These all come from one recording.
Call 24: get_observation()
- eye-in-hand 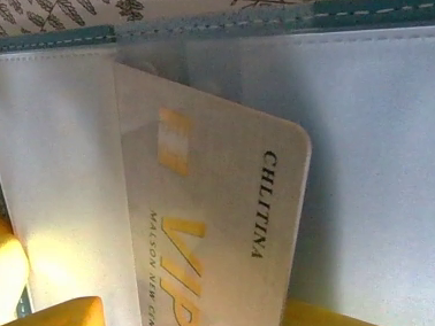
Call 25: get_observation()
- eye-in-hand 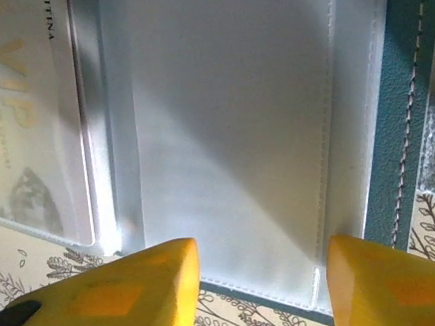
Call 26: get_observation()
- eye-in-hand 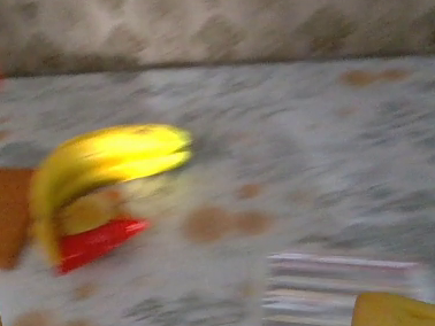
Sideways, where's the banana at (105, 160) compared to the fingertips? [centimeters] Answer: left: 6.3 cm
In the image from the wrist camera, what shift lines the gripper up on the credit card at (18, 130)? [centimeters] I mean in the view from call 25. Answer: left: 7.5 cm and up: 1.6 cm
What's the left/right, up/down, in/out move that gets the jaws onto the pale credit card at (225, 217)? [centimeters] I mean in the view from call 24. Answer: right: 0.9 cm, up: 2.6 cm and back: 0.1 cm
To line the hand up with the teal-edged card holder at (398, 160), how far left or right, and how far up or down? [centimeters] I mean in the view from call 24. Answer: right: 3.8 cm and up: 3.7 cm
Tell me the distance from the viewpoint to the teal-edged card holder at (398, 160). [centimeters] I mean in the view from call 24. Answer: 7.7 cm
